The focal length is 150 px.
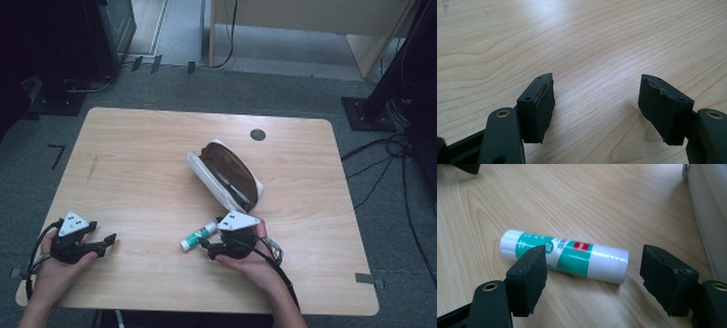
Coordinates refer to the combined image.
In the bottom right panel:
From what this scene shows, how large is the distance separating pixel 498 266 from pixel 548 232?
55mm

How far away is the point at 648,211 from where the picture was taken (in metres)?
0.161

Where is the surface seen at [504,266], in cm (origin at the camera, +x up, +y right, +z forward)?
(-1.8, -6.7, 12.9)

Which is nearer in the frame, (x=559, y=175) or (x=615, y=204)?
(x=615, y=204)

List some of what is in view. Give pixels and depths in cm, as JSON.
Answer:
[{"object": "glue stick", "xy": [565, 256], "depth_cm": 10.5}]

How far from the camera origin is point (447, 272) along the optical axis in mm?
128

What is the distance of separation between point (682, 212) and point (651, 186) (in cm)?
5.4

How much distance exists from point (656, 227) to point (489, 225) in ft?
0.572

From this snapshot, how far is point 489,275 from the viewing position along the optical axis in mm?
124

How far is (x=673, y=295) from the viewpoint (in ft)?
0.222

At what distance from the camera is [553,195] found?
18.5cm

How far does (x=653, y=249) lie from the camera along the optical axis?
8.7 centimetres

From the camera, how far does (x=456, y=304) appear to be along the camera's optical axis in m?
0.110

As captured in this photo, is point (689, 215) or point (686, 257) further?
point (689, 215)

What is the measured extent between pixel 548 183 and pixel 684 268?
0.187 m

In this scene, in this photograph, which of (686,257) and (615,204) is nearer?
(686,257)

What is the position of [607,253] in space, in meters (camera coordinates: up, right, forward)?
(-0.005, 0.018, 0.103)

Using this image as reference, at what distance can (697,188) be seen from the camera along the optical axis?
0.150 m
